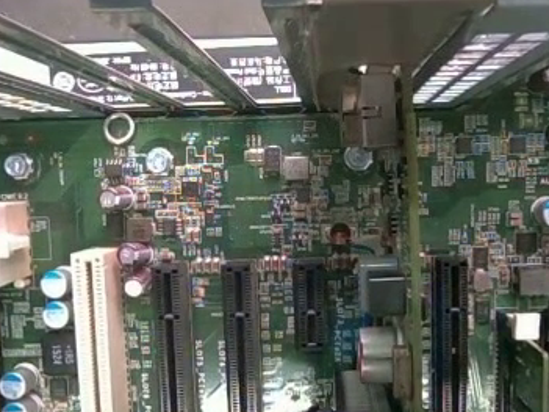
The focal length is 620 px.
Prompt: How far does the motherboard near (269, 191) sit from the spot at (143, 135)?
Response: 4.0 cm

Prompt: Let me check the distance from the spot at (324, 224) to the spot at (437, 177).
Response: 3.6 cm

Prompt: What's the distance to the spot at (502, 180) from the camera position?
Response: 17.6 cm

